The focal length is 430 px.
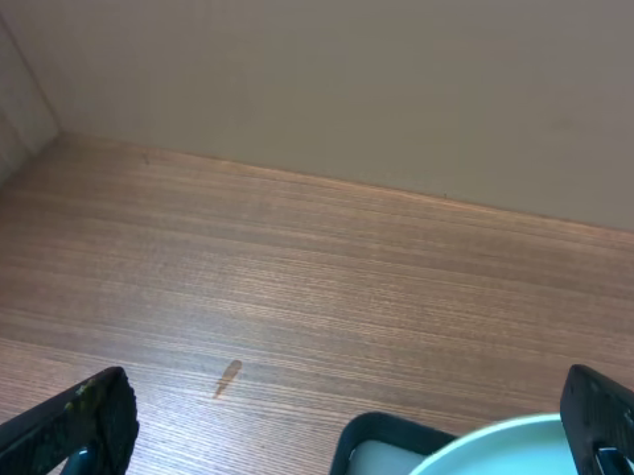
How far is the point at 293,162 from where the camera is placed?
521 millimetres

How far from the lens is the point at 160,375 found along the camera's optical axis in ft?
1.194

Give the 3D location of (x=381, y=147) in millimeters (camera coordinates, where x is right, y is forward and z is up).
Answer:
(71, 466, 99)

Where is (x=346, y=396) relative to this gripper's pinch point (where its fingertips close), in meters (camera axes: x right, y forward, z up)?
(0.018, 0.248, -0.094)

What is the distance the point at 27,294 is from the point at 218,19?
32.0cm

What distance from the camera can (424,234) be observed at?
0.453 meters

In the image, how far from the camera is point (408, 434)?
0.296m

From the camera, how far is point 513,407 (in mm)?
329

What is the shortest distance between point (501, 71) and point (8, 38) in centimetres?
53.4

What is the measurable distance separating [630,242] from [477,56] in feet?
0.870

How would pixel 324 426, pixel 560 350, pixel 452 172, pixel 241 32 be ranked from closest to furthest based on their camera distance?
1. pixel 324 426
2. pixel 560 350
3. pixel 241 32
4. pixel 452 172

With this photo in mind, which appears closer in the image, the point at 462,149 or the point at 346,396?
the point at 346,396

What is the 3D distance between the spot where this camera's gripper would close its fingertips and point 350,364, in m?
0.277

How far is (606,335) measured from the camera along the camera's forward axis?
1.191 ft

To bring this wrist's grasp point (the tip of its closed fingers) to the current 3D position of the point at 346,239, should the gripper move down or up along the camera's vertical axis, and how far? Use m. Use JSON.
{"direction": "up", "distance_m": 0.032}

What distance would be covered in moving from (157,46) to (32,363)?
12.86 inches

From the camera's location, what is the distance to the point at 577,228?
449 millimetres

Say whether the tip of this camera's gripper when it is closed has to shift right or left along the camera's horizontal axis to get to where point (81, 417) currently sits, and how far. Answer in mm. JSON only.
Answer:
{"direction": "left", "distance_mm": 49}

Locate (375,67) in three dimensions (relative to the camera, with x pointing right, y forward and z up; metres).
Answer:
(0.056, 0.402, 0.161)

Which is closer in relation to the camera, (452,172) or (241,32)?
(241,32)

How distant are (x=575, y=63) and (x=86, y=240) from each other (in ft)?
1.632

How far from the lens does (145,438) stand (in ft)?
1.083

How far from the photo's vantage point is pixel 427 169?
46.8 cm

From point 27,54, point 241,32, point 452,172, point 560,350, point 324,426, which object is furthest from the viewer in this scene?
point 27,54

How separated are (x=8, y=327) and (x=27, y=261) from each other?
7.8 centimetres

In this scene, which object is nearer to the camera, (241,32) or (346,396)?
(346,396)

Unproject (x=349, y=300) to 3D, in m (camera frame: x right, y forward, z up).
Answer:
(0.031, 0.403, -0.059)
